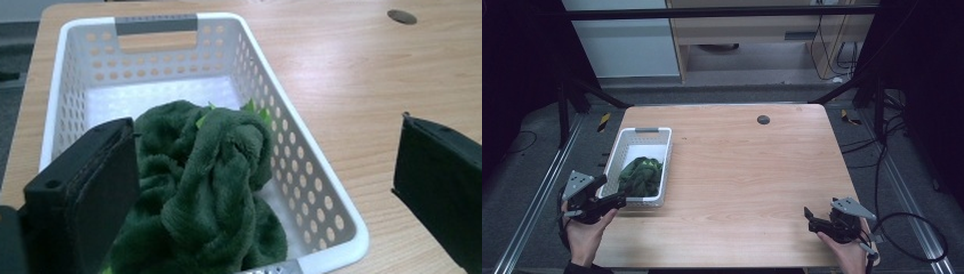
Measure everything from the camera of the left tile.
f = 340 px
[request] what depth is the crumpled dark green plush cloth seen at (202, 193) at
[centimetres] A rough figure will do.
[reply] 19 centimetres.
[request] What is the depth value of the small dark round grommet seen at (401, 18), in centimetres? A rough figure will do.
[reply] 55 centimetres.
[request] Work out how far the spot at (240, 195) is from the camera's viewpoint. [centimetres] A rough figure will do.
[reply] 18 centimetres.
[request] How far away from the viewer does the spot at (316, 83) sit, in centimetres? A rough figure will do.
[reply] 40 centimetres.
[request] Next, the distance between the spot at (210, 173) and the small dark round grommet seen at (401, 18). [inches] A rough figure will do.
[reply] 20 inches.
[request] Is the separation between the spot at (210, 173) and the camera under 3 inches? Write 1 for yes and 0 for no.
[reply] 0
